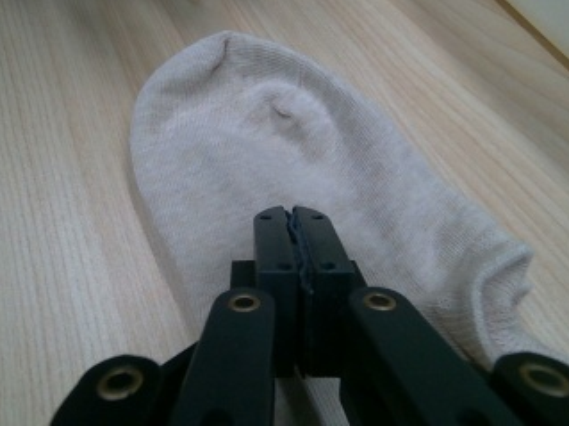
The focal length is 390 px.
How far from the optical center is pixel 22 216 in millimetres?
118

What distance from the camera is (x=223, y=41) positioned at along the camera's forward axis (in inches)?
5.23

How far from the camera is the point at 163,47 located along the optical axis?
159 mm

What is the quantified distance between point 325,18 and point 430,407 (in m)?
0.168

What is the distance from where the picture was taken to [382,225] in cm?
10.2

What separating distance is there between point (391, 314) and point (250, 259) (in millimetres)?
42

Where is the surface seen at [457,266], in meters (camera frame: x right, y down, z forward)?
(0.041, 0.013, 0.096)

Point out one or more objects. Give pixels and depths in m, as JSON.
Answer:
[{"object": "sock", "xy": [280, 139], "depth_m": 0.120}]

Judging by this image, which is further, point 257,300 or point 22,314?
point 22,314

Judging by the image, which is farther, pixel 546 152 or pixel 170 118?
pixel 546 152

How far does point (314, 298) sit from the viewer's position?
7.1 centimetres

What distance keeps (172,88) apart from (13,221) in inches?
2.62

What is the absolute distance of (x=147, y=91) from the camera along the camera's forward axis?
0.123 m

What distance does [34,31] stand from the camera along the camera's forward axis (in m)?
0.160

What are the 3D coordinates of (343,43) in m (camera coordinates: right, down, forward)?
(0.025, -0.072, 0.167)

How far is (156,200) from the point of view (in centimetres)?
11.5

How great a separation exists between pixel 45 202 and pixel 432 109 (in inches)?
5.60

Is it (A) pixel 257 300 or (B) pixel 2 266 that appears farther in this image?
(B) pixel 2 266
